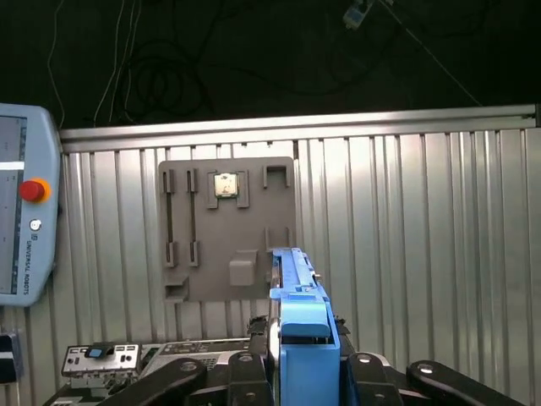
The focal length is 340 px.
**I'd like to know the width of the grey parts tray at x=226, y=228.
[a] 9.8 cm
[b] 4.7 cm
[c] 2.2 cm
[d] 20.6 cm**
[d]

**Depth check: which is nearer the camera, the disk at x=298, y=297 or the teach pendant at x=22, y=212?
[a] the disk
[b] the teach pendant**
[a]

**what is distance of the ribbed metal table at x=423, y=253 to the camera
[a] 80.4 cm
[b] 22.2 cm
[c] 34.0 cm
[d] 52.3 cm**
[d]

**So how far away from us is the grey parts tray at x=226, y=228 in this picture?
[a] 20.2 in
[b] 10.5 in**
[a]

